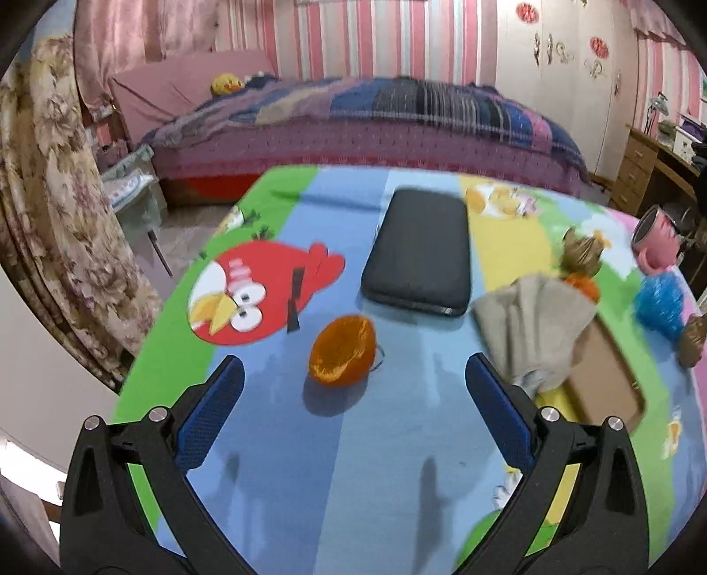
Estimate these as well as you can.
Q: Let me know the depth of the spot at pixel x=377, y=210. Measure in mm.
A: 284
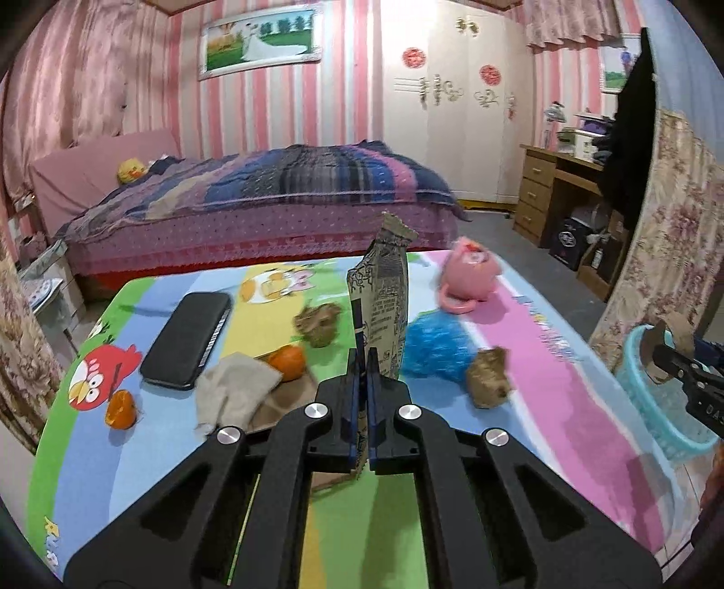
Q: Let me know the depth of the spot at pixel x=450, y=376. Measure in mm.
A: 260
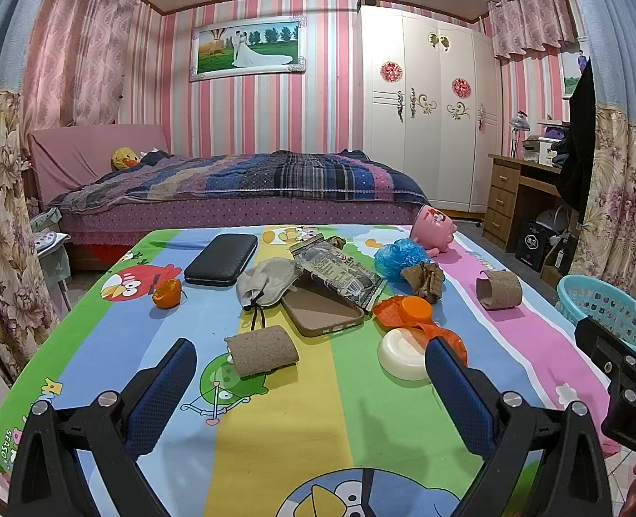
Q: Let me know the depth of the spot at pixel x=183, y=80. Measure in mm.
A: 2560
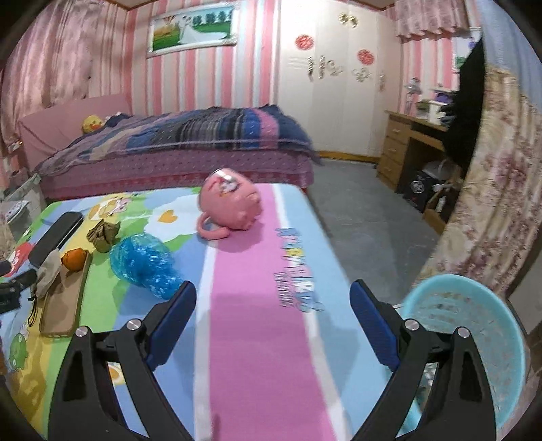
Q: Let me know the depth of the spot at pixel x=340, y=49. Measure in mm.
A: 1688
